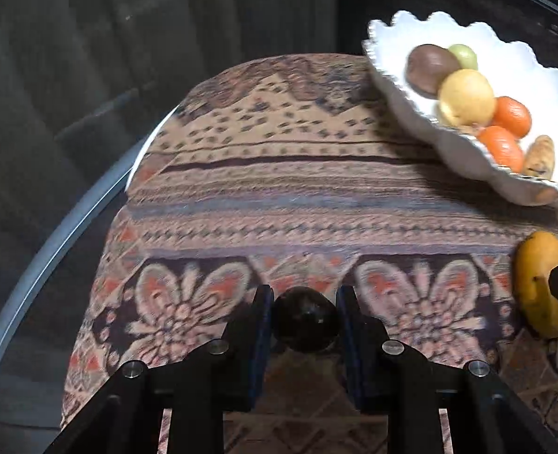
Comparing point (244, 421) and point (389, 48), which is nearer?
point (244, 421)

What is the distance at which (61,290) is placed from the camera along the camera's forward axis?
1.044 ft

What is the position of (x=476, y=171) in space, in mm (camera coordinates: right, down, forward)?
(127, -36, 152)

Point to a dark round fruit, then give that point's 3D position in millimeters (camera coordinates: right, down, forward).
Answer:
[306,324], at (10, 37, 106)

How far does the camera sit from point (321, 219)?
195mm

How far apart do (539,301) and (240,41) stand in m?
0.479

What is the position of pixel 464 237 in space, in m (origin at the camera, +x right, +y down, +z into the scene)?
(0.132, 0.008, 0.175)

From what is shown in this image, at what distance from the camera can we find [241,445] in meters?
0.124

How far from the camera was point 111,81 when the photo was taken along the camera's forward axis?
10.15 inches

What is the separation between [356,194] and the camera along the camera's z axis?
202 mm

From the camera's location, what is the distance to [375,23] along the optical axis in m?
0.221

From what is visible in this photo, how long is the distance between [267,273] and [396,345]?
11.1cm

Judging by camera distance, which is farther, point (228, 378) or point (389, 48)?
point (389, 48)

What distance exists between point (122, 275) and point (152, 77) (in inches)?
9.93

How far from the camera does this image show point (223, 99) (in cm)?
28.1

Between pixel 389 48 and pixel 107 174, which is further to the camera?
pixel 107 174

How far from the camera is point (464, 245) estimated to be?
0.566ft

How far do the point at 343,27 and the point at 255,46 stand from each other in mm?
199
